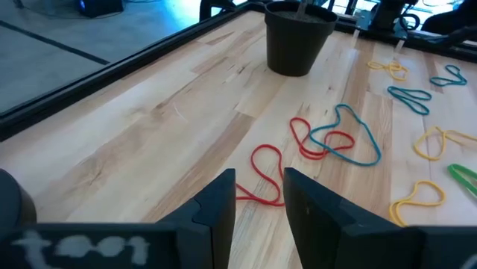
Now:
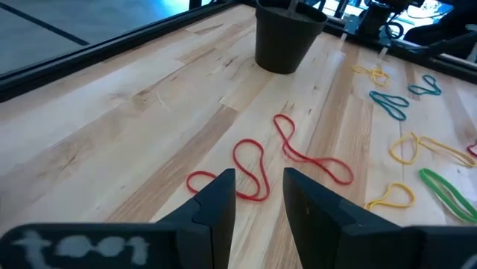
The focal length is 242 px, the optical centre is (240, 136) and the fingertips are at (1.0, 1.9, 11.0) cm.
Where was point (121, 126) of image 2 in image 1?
[142, 140]
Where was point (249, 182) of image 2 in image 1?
[269, 187]
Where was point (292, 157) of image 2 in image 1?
[311, 159]
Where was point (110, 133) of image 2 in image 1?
[132, 147]
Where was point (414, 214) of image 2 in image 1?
[444, 213]
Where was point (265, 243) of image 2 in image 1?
[289, 248]
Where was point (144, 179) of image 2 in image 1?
[167, 190]
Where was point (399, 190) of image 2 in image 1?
[427, 188]
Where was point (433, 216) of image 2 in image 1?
[466, 214]
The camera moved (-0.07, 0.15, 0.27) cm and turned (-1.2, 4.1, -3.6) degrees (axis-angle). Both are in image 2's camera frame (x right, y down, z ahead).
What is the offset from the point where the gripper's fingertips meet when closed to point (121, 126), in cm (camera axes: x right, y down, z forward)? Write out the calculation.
Same point in image 1: (142, 140)
Lens distortion: small
With the camera's turn undone = (142, 140) rotated by (1.2, -4.1, 3.6) degrees = (121, 128)
Parallax in y = 128 - 126 = 2 px, too small to triangulate
Depth ≈ 27.4 cm
Right of the camera = (x - centre x) * depth / focal length = (121 - 240) * 27.4 / 242 = -13.5 cm
Down from the camera = (y - centre y) * depth / focal length = (126 - 136) * 27.4 / 242 = -1.1 cm
From the fingertips = (right, down, depth) - fingertips = (-13.5, -1.1, 27.4) - (1.0, 1.9, 11.0) = (-14.5, -3.0, 16.4) cm
Would the fingertips close on that exact spot? no
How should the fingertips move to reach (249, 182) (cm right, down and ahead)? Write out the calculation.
Same point in image 1: (269, 187)
Lens distortion: small
With the camera's turn undone = (269, 187) rotated by (1.2, -4.1, 3.6) degrees = (248, 183)
Parallax in x = 248 - 249 = -1 px, too small to triangulate
Depth ≈ 25.2 cm
Right of the camera = (x - centre x) * depth / focal length = (249 - 240) * 25.2 / 242 = 0.9 cm
Down from the camera = (y - centre y) * depth / focal length = (182 - 136) * 25.2 / 242 = 4.8 cm
From the fingertips = (right, down, depth) - fingertips = (0.9, 4.8, 25.2) - (1.0, 1.9, 11.0) = (-0.1, 2.9, 14.2) cm
Would the fingertips close on that exact spot? no
